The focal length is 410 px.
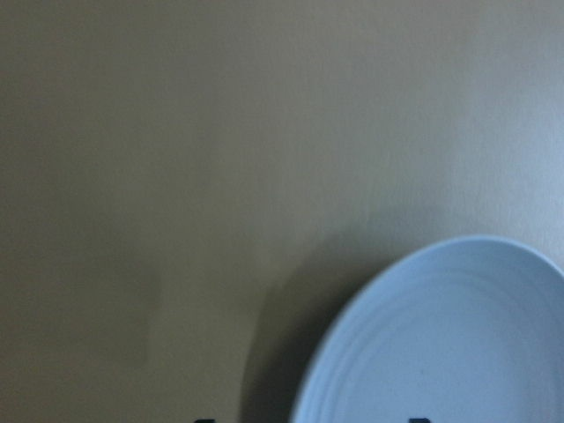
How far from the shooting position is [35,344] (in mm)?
160

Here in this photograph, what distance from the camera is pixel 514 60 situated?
0.26 metres

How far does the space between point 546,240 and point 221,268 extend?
0.21m

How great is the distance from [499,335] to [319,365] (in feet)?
0.41

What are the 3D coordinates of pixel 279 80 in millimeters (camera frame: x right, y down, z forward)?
(-1, -65, 199)

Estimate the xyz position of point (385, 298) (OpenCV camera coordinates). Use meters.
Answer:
(0.053, 0.043, 0.210)

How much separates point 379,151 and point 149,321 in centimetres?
14.2

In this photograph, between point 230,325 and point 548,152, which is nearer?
point 230,325

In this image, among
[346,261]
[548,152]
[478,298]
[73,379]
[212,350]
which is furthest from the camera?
[548,152]

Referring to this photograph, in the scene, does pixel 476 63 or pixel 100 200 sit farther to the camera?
pixel 476 63

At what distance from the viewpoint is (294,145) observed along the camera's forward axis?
0.20 metres

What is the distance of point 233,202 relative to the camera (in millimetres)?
191

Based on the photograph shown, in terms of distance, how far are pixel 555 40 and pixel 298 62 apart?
191 mm

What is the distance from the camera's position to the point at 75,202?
0.17 m

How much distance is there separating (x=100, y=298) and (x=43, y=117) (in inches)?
2.99

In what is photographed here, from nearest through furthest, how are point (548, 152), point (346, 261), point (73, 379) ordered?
point (73, 379) → point (346, 261) → point (548, 152)

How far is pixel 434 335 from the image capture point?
0.23 metres

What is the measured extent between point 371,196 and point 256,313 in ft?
0.28

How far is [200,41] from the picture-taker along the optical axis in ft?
0.61

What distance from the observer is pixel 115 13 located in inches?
6.82

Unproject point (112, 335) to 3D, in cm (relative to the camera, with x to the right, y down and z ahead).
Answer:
(-7.1, 5.1, 17.1)

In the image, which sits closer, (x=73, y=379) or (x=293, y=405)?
(x=73, y=379)

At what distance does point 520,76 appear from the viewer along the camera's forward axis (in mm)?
258
